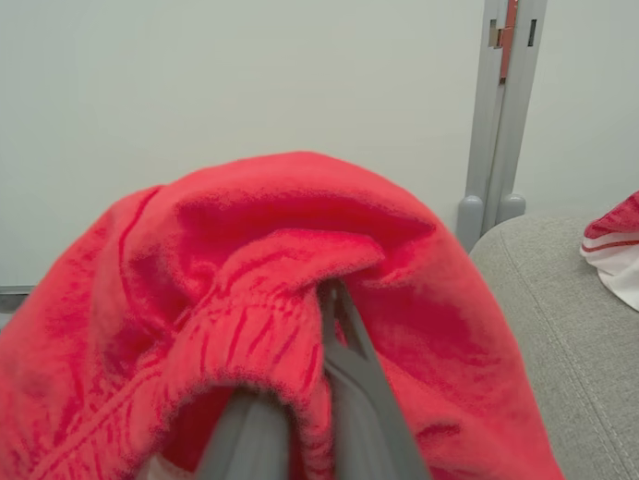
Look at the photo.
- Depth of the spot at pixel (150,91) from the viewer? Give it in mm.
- around 702 mm
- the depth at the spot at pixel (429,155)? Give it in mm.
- around 737 mm
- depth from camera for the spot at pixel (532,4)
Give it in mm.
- around 629 mm
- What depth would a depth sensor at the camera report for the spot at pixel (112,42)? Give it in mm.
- around 668 mm
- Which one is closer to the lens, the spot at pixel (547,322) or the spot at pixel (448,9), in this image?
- the spot at pixel (547,322)
